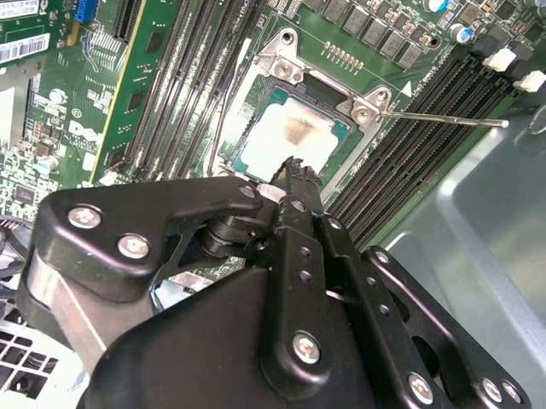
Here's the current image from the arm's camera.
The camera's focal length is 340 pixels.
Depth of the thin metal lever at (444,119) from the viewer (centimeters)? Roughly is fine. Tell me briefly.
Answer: The depth is 17 centimetres.
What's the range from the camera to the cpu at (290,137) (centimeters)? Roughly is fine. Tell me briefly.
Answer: About 18 centimetres from the camera.
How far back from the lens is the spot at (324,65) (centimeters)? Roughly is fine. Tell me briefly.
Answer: I'd say 16 centimetres.
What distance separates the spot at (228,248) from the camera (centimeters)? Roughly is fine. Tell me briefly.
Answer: Maybe 11 centimetres.
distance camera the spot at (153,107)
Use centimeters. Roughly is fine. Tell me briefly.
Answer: Approximately 18 centimetres.
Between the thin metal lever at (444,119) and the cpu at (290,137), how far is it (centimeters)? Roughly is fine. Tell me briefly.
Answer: Looks like 8 centimetres.
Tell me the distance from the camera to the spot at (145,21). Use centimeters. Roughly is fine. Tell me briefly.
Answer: Close to 13 centimetres.
